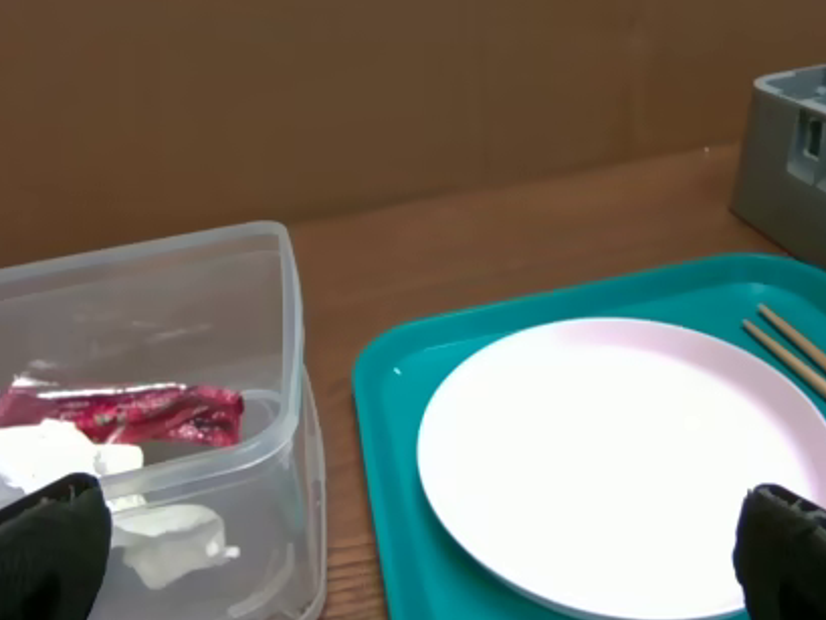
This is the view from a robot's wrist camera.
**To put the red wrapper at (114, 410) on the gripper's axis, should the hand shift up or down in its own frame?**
down

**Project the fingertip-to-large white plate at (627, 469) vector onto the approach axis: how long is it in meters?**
~0.166 metres

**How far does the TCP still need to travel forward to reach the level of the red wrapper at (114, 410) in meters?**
~0.189 metres

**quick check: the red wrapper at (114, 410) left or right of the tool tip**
left

